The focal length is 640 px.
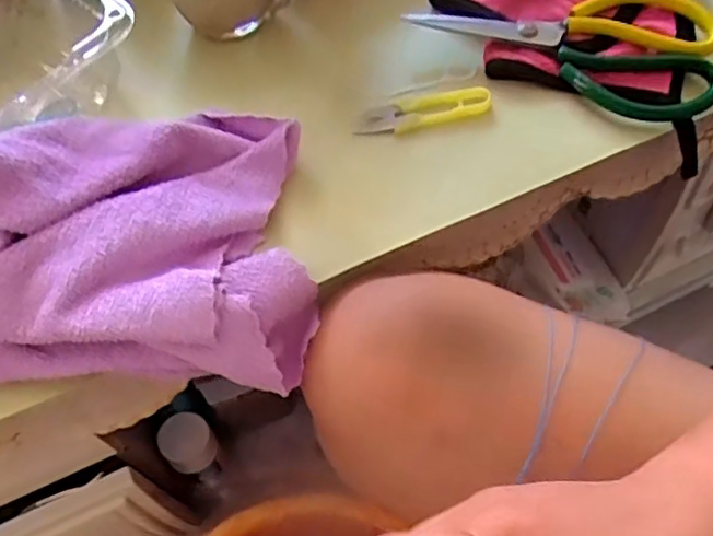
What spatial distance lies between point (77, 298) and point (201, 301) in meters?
0.061

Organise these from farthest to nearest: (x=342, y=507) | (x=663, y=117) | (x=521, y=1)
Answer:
(x=342, y=507) → (x=521, y=1) → (x=663, y=117)

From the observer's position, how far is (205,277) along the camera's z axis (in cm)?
34.1

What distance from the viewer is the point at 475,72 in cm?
45.1

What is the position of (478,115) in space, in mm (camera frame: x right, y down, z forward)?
(81, -100, 422)

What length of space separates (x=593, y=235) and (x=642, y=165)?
0.312 m

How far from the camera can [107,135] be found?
15.10 inches

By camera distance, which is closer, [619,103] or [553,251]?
[619,103]

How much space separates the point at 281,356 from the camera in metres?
0.380

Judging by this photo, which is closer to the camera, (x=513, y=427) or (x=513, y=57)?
(x=513, y=427)

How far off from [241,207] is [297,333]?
0.080 metres

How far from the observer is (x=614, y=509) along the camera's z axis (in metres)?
0.208

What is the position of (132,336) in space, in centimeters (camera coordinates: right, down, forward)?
(-11.1, 3.5, 32.6)

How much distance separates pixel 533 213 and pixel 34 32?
0.392 meters

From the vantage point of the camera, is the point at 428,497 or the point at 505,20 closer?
the point at 428,497

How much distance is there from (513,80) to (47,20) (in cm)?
35.0

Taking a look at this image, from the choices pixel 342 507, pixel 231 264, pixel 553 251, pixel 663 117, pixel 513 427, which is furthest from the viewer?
pixel 553 251

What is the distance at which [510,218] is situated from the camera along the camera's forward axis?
0.413 metres

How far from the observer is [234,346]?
342mm

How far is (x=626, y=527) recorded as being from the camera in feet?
0.653

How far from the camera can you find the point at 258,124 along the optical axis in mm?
414

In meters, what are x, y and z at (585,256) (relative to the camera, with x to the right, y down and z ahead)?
(0.268, -0.013, 0.731)

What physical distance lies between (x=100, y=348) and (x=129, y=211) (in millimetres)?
75
